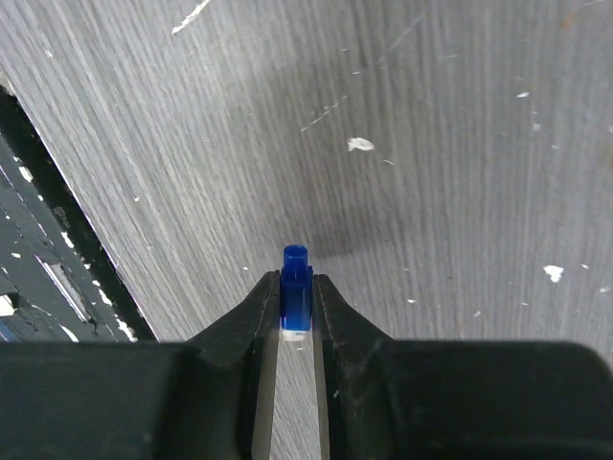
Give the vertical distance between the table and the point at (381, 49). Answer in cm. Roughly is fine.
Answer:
Its height is 0 cm.
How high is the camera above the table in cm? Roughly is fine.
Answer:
It's 13 cm up.
